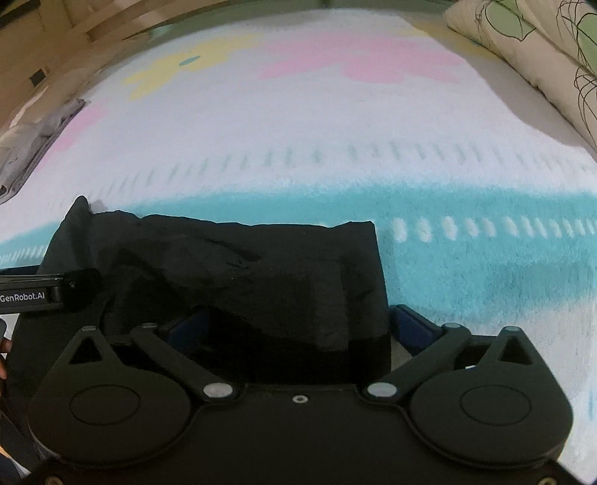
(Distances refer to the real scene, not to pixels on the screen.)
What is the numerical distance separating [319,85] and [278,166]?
15.8cm

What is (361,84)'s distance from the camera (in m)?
0.294

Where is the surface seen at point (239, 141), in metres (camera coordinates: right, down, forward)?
(-0.062, -0.104, 0.252)

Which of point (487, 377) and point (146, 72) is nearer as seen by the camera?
point (487, 377)

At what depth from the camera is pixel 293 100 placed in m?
0.287

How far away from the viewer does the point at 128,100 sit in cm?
40.8

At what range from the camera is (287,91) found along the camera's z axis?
30.0 centimetres

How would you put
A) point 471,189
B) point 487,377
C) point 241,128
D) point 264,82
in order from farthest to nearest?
point 264,82 → point 241,128 → point 471,189 → point 487,377

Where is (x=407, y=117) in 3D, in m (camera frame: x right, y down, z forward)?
(0.105, -0.133, 0.246)

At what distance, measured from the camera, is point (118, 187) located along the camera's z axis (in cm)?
24.9

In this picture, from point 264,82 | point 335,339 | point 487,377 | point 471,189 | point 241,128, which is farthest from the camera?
point 264,82

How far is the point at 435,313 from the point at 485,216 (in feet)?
0.295

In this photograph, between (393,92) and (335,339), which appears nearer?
(335,339)

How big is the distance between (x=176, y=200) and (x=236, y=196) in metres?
0.057

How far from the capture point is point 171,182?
23.4 cm

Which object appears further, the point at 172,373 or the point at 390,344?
the point at 390,344

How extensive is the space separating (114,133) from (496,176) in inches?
19.35

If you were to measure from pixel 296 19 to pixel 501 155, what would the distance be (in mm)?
634

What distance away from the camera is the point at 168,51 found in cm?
56.5

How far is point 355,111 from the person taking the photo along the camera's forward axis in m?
0.259

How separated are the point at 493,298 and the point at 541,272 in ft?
0.176

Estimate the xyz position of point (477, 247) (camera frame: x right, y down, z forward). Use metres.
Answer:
(0.117, -0.001, 0.163)

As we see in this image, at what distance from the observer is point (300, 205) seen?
0.651 feet
